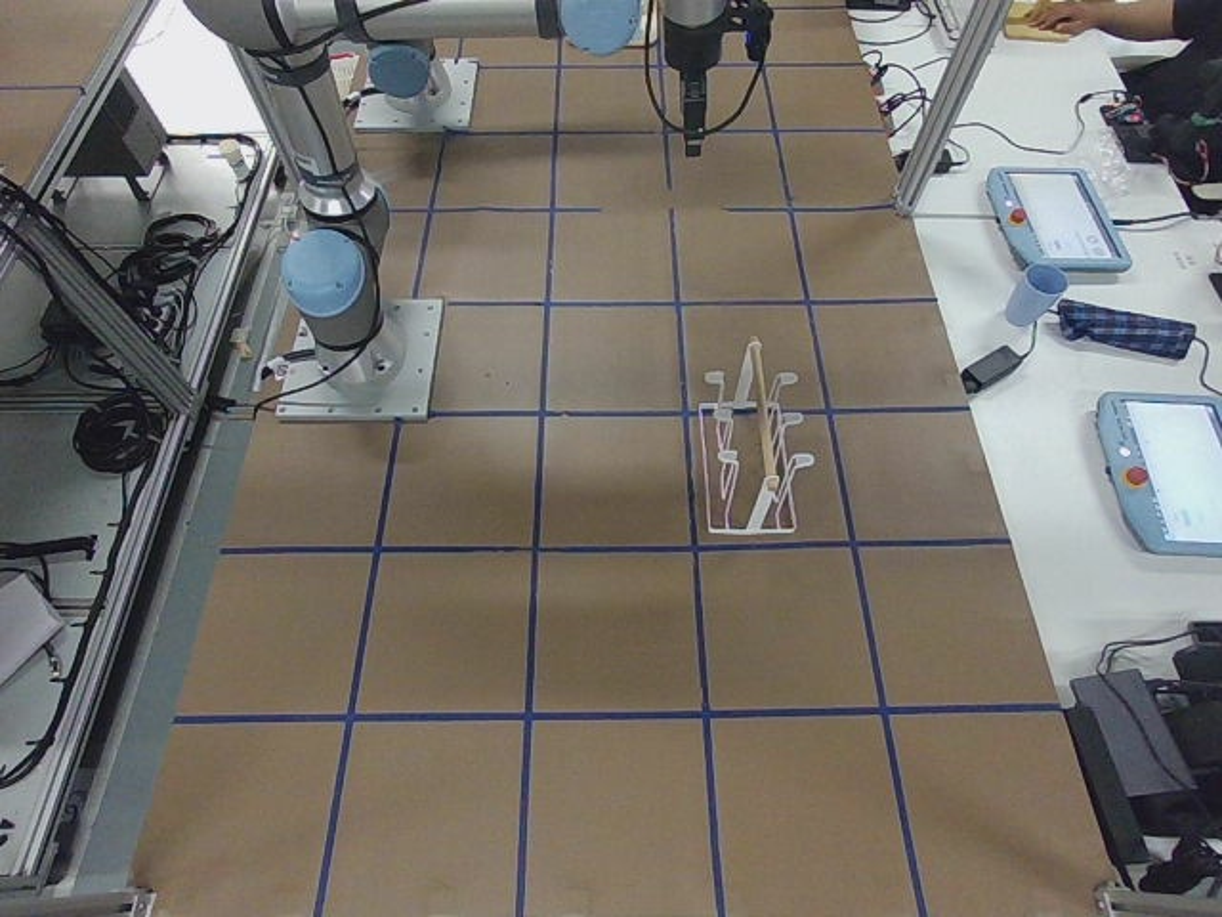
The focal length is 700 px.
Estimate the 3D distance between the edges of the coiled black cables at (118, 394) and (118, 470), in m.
0.23
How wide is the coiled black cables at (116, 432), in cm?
22.8
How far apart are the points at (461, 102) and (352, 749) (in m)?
1.34
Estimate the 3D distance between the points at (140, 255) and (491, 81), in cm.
136.4
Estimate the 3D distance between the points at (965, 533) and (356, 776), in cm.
93.0
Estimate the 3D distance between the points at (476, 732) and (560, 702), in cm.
11.7
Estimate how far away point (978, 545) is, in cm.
105.7
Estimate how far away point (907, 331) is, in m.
1.26
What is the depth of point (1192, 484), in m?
1.16
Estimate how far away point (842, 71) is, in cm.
163.7
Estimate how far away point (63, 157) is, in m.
1.51
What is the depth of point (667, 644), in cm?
99.3
